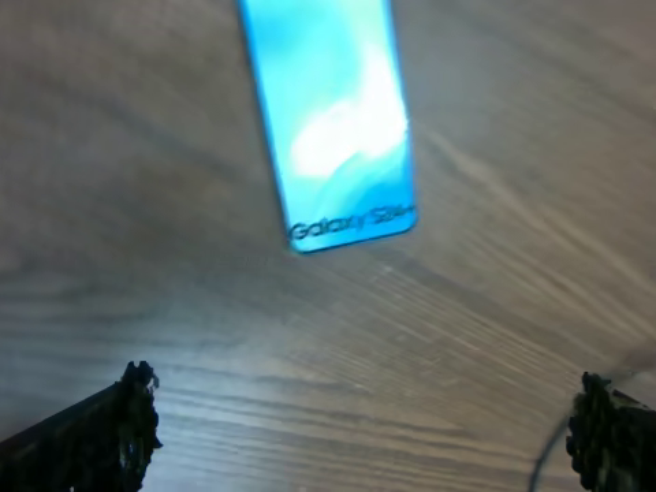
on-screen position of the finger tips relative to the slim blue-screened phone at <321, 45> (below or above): Below.
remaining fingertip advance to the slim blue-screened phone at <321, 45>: 0.18 metres.
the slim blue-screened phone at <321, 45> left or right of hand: Left.
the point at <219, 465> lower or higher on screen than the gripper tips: Lower.
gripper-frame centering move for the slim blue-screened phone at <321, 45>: Left: 0.02 metres; up: 0.06 metres.
